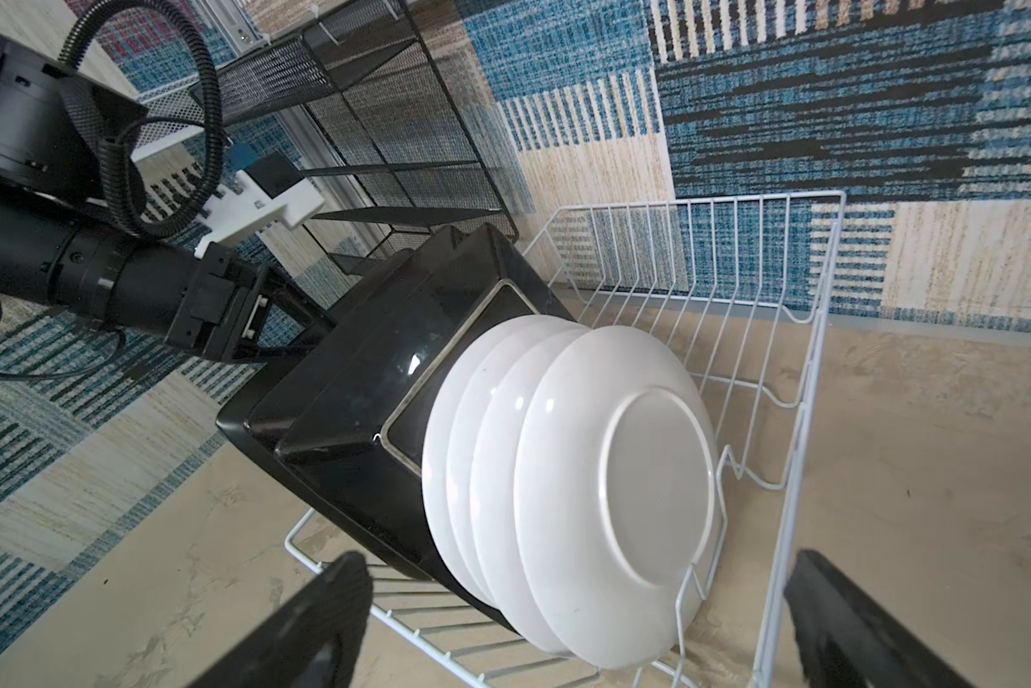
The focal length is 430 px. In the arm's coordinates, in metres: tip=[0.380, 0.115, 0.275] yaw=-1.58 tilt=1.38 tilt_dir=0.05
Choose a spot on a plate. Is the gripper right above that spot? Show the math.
Plate: at (615, 463)
Where the gripper would land: below the image
Offset right in the image ≈ -0.011 m
Offset up in the image ≈ 0.109 m
Image right, in the arm's axes = (cos(yaw), sin(yaw)) = (cos(-1.58), sin(-1.58)) = (-0.009, -1.000)
Image up, in the arm's axes = (-sin(yaw), cos(yaw)) = (1.000, -0.009)
Move = offset right × image right + offset up × image up = -0.011 × (-0.009, -1.000) + 0.109 × (1.000, -0.009) = (0.109, 0.010) m
New position = tip + move = (0.380, 0.115) + (0.109, 0.010) = (0.489, 0.125) m
Length of the move = √(0.109² + 0.010²) = 0.109 m
Lined up (within 0.02 m)? 0.109 ≥ 0.02, so no
